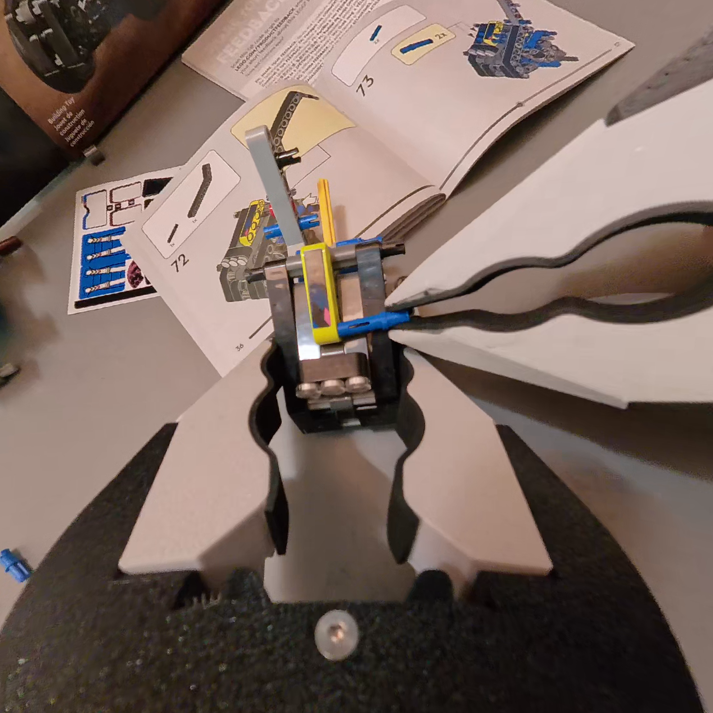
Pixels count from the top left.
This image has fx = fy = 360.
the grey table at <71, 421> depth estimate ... 161 mm
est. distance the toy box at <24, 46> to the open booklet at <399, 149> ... 182 mm
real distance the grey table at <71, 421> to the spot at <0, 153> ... 142 mm
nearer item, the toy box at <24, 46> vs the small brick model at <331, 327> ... The small brick model
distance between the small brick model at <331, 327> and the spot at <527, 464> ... 66 mm
